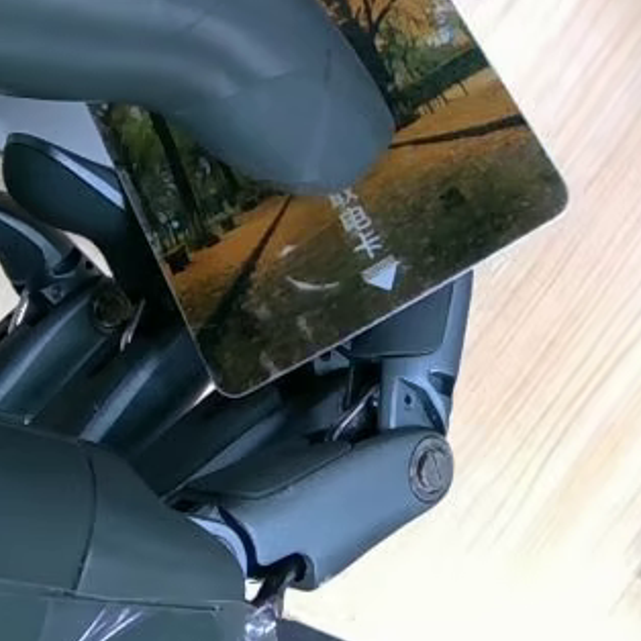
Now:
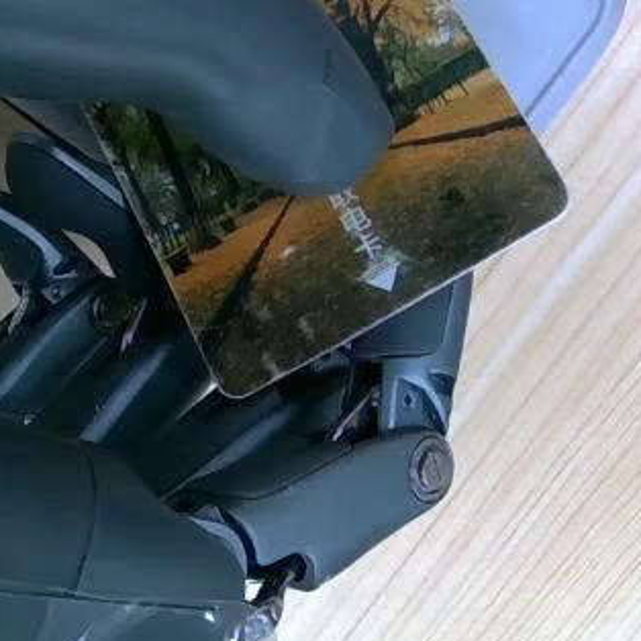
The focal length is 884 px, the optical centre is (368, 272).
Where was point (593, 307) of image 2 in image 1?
hidden
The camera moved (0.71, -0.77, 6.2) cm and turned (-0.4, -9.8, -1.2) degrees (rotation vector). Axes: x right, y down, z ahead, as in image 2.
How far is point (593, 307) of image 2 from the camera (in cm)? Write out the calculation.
In image 1: hidden, so can't triangulate
Estimated depth ≈ 21.7 cm
